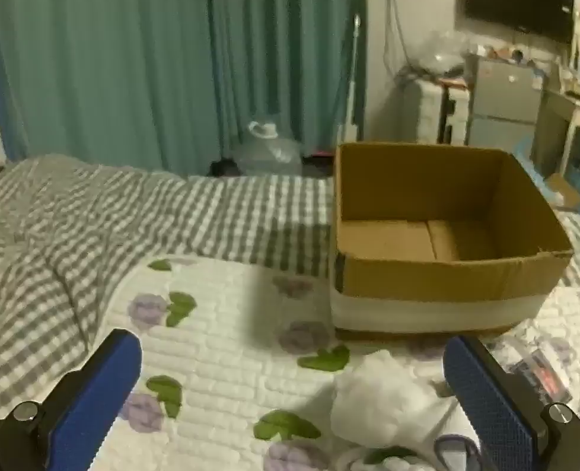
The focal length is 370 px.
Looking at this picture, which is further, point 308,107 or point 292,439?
point 308,107

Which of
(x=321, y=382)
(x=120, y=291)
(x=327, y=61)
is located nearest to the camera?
(x=321, y=382)

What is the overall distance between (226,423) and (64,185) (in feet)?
1.75

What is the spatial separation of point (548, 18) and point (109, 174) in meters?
2.26

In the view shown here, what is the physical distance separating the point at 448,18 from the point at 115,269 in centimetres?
203.8

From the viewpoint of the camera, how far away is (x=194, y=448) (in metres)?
0.25

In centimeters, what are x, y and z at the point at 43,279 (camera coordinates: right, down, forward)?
(-27.5, 5.0, 34.0)

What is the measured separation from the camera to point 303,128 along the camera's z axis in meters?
2.17

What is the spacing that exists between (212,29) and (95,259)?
1886 mm

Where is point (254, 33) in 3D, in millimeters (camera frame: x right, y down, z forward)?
(-206, -1174, 1893)

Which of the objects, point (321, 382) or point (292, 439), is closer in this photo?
point (292, 439)

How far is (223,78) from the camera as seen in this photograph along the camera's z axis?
2014 mm

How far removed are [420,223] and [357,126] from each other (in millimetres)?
1744

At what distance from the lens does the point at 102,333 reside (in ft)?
1.07

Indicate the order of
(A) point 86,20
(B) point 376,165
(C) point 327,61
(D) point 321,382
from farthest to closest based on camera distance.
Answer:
(C) point 327,61 → (A) point 86,20 → (B) point 376,165 → (D) point 321,382

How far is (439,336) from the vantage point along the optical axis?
312 millimetres

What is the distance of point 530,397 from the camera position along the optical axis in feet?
0.22

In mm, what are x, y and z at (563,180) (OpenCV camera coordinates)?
(1369, -269, 1440)

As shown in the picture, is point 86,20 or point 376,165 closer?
point 376,165

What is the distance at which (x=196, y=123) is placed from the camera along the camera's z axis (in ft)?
6.19

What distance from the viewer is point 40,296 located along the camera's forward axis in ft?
1.00

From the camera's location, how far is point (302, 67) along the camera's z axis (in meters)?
1.96

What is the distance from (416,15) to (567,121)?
1007mm
